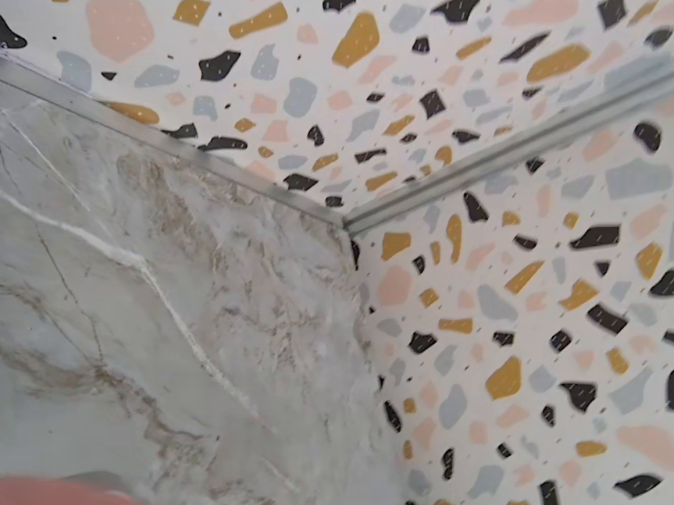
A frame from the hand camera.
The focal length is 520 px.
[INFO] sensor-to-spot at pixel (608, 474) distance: 674 millimetres
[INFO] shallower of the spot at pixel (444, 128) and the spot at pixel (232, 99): the spot at pixel (232, 99)
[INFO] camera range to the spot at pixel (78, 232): 384 millimetres
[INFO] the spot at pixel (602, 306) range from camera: 711 millimetres
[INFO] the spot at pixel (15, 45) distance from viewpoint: 400 millimetres
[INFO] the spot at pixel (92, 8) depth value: 395 millimetres
